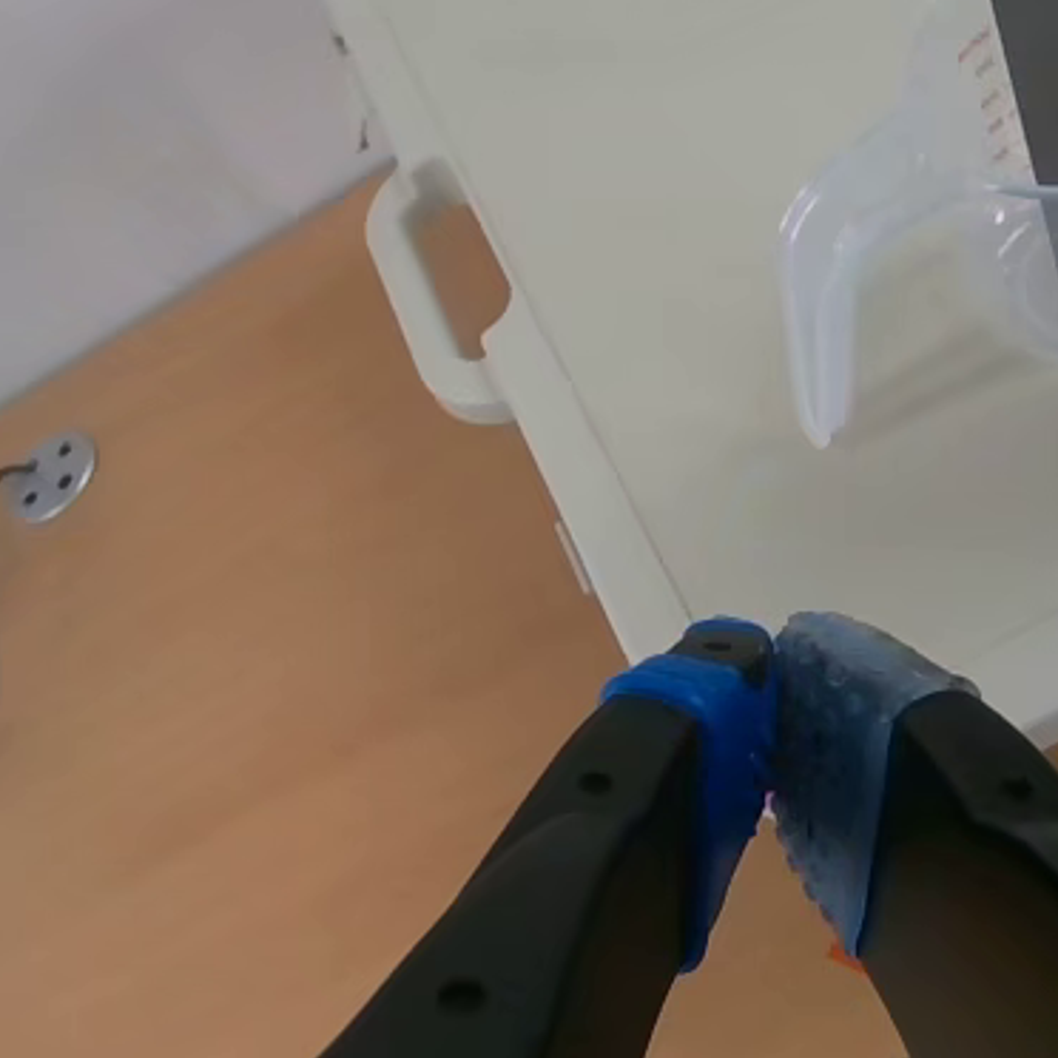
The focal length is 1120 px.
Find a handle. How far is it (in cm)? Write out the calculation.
Position in the image: (880, 189)
Edges: (791, 368), (915, 131)
Span in the image = sqrt((915 - 791)^2 + (368 - 131)^2) = 267 px
Physical span: about 6.8 cm
Depth = focal length * physical span / span in the image = 1120 * 6.8 / 267 = 28.5 cm
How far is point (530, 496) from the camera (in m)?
0.641
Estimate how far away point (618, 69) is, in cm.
43.4
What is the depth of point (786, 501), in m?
0.328
